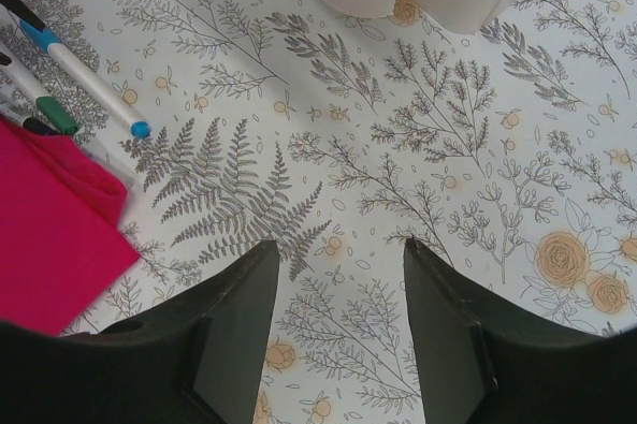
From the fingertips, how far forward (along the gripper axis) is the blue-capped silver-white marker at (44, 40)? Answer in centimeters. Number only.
19.5
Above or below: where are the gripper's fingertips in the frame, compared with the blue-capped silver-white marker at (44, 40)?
below
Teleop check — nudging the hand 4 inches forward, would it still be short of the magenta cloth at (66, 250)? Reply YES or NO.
NO
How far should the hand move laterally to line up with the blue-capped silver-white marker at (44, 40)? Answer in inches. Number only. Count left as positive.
+8.4
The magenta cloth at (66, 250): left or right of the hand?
left
